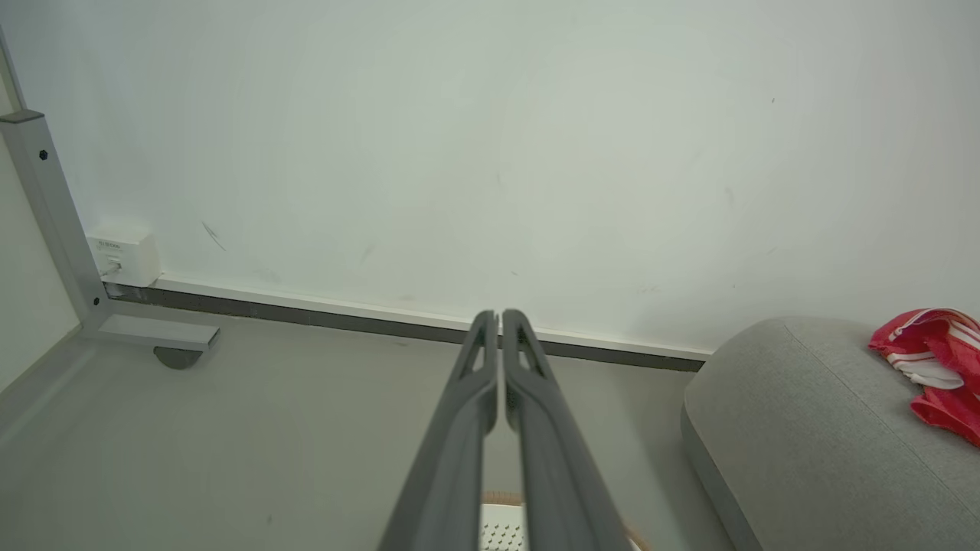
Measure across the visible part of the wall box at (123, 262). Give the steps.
Actual size ≈ 10.0 cm
Edges: (123, 226), (123, 284)
Apparent size = 284 − 226 = 58 px
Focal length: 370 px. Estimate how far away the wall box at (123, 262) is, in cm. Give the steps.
Distance = focal length × actual size / apparent size = 370 × 10.0 / 58 = 63.8 cm
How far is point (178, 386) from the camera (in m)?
0.59
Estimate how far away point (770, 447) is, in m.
0.49
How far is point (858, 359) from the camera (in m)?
0.47
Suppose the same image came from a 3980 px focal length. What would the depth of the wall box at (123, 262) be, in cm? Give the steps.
Distance = focal length × actual size / apparent size = 3980 × 10.0 / 58 = 686.2 cm
